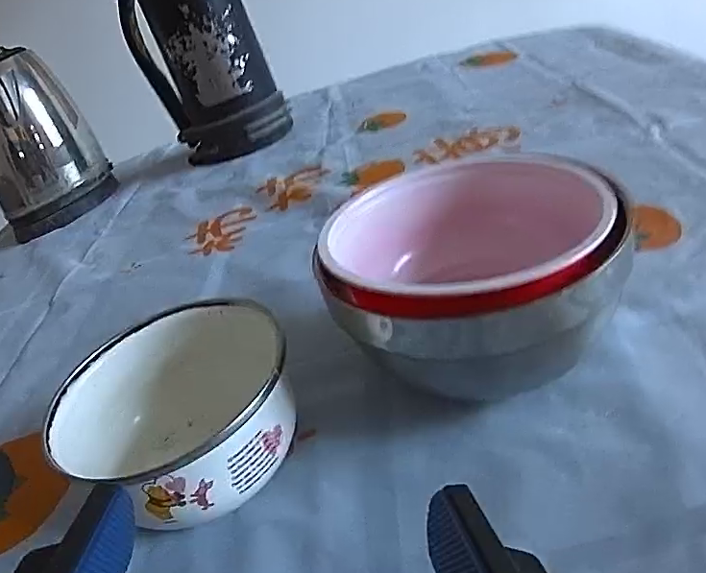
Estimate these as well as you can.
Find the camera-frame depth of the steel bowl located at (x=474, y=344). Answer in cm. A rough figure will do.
18
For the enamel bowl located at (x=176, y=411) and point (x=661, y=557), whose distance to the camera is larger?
enamel bowl located at (x=176, y=411)
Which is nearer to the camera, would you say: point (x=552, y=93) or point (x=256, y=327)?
point (x=256, y=327)
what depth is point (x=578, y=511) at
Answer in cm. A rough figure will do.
17
